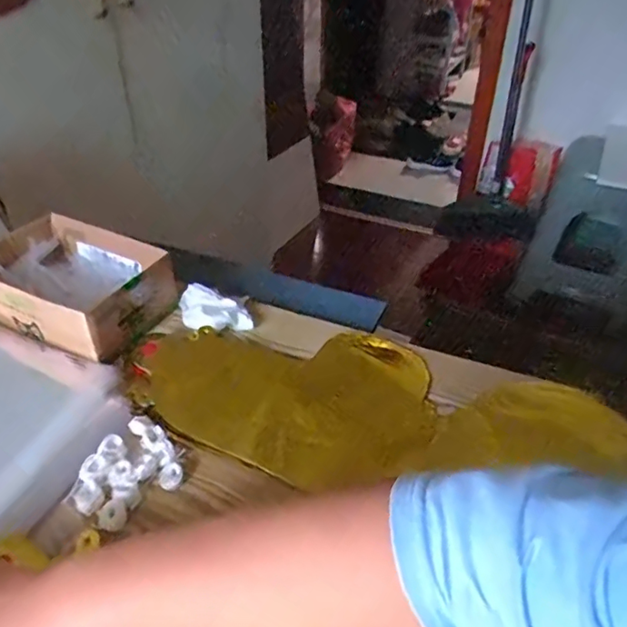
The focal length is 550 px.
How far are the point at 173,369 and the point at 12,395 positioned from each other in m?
0.14

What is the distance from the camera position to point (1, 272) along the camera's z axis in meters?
0.58

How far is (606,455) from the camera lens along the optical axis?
1.535ft

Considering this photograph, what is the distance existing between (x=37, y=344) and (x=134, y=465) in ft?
0.64

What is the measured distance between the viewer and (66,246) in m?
0.64

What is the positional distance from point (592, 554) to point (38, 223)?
2.134 feet

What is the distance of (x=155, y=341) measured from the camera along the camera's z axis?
53.5cm

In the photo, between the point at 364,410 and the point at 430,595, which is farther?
the point at 364,410

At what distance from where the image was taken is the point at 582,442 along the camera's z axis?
475 millimetres

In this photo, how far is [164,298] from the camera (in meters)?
0.57

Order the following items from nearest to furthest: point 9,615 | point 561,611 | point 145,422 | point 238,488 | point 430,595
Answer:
point 561,611 → point 430,595 → point 9,615 → point 238,488 → point 145,422

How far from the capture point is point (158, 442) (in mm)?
458

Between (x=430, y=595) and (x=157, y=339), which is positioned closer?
(x=430, y=595)

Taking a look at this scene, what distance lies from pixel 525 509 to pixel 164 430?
1.062ft

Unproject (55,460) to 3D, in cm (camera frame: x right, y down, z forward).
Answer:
(-21.5, 12.2, 45.7)

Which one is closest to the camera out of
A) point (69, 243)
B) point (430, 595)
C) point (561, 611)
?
point (561, 611)

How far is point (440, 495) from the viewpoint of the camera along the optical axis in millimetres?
256

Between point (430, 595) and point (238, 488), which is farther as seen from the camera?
point (238, 488)

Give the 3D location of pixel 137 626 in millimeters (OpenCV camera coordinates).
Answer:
(-89, 159, 278)

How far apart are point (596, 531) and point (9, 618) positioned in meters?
0.28

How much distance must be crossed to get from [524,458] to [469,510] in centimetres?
26.6

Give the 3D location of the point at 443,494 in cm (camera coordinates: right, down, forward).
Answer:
(6.1, 8.5, 25.6)

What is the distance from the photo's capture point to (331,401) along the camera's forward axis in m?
0.52
